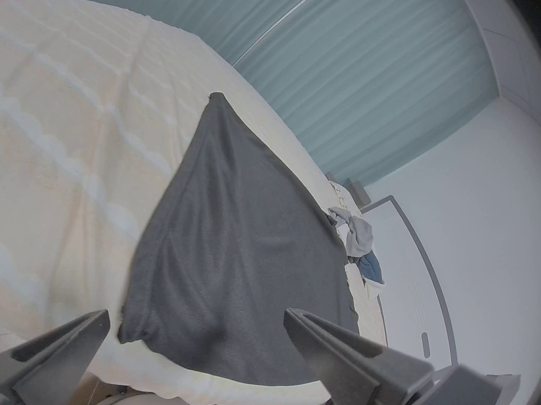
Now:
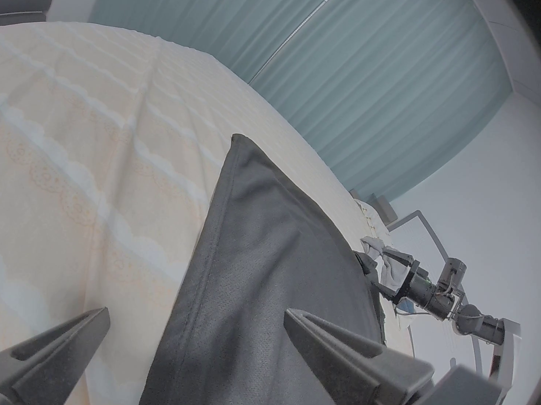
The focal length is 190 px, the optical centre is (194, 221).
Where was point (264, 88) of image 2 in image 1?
[248, 72]
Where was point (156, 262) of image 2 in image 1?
[142, 150]
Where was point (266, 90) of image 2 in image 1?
[249, 73]
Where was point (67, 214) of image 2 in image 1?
[86, 113]
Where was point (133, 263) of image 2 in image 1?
[127, 146]
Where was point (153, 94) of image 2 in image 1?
[143, 60]
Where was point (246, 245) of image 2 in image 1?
[209, 160]
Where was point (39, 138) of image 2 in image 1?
[65, 73]
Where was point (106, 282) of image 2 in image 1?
[110, 149]
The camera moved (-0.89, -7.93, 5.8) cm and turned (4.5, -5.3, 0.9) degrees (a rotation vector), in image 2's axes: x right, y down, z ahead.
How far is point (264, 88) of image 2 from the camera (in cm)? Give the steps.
Same point in image 1: (248, 72)
Lens distortion: too large to triangulate
Estimated depth ≈ 121.2 cm
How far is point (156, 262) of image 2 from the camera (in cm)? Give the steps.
Same point in image 1: (142, 150)
Lens distortion: small
With the camera's turn undone = (142, 150) rotated by (-4.5, 5.3, -0.9) degrees = (161, 168)
Shift in y = 168 − 262 = -94 px
Pixels from centre = 168 − 221 = -53 px
Depth = (focal length × move down − pixels from centre × move ahead) / shift = (190 × (-7.93) − (-53) × 5.8) / (-94) = (-1506.7 − (-307.4)) / (-94) = -1199.3 / (-94) = 12.8 cm
